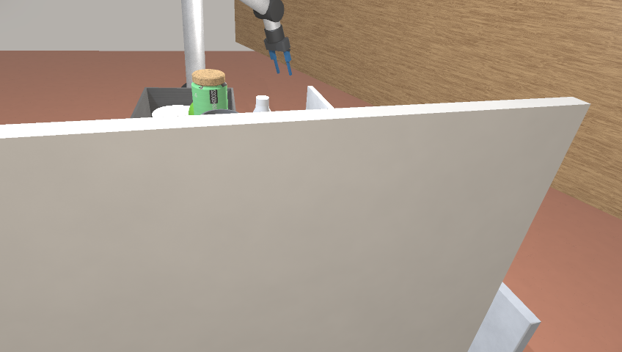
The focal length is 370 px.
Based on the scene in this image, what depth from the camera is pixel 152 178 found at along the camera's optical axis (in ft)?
0.83

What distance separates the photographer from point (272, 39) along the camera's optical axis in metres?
1.48

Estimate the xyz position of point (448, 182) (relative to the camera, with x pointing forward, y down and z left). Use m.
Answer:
(0.348, 0.006, -0.130)

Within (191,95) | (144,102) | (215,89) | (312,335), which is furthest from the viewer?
(191,95)

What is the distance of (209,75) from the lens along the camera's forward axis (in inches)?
25.69

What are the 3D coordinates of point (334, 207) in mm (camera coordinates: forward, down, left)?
(319, 28, -21)

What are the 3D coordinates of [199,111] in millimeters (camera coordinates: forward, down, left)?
(670, -117, 204)

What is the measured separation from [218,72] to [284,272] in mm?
455

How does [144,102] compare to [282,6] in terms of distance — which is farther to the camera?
[282,6]

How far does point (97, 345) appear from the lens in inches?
12.47

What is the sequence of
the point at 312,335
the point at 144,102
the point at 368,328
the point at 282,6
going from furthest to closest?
the point at 282,6 → the point at 144,102 → the point at 368,328 → the point at 312,335

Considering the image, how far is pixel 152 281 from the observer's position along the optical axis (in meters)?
0.30

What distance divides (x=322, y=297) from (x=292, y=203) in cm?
13.1

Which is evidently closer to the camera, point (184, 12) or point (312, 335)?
point (312, 335)

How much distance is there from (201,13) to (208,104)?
632 millimetres

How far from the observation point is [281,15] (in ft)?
4.71

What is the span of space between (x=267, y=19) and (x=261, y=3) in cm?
8.3

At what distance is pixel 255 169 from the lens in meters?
0.27

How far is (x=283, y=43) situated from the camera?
4.866 ft

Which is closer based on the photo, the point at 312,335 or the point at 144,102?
the point at 312,335

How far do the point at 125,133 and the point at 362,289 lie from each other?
27.9 centimetres

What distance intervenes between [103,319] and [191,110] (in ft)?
2.57

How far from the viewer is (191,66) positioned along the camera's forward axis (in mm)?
1202
